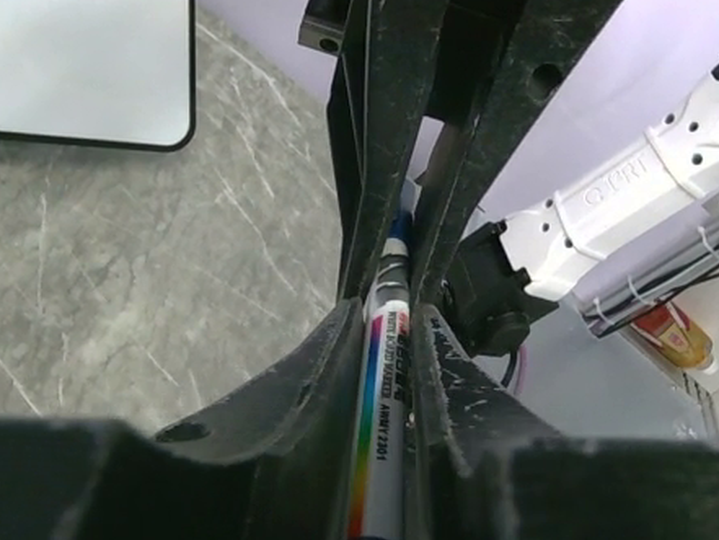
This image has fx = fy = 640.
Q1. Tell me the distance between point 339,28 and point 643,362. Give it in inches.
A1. I'd say 32.1 inches.

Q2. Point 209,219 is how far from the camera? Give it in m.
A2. Depth: 0.525 metres.

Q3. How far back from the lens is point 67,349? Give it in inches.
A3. That's 15.6 inches.

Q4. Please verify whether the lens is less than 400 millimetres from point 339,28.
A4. Yes.

